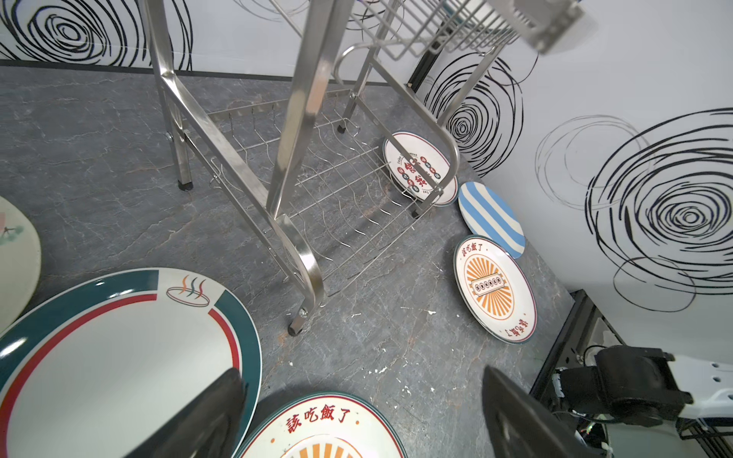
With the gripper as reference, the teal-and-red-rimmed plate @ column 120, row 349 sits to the left.
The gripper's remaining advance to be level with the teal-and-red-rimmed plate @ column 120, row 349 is 108 mm.
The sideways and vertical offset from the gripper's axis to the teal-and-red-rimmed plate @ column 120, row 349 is 223 mm left and 109 mm down.
